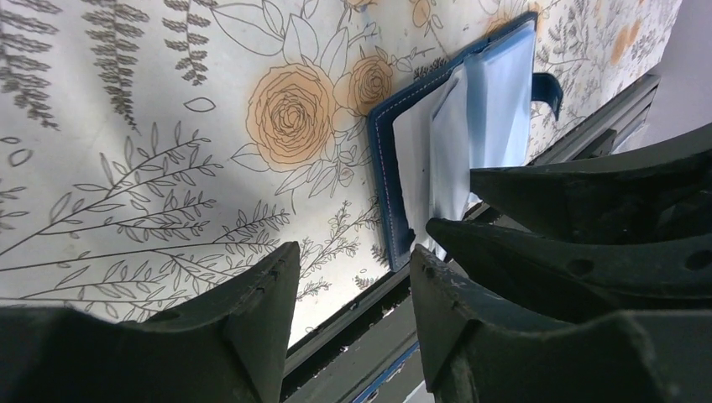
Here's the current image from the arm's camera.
Distance of the wallet from the gripper fingertips in centimetres? Leave out the unit. -> 8.8
